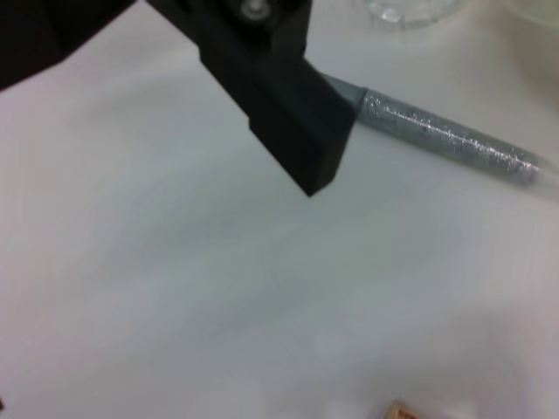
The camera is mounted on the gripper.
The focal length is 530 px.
[request] What's the camera's distance to pixel (x=388, y=384)? (in meters) Just the number.
[reply] 0.209
[request] How far from the camera would you say pixel (x=105, y=381) is? (in meters) Just the number.
[reply] 0.222
[request] Pixel (x=151, y=157) to pixel (x=105, y=381), how far? (in meters) Just the number.
[reply] 0.102
[request] the depth at pixel (x=151, y=157)? (in meters) Just the number.
[reply] 0.255
[request] How far is pixel (x=513, y=220) from where the picture was taken? (in meters) Just the number.
[reply] 0.224
[request] What distance separates pixel (x=475, y=286) from the camera? (in meters) Just the number.
[reply] 0.217
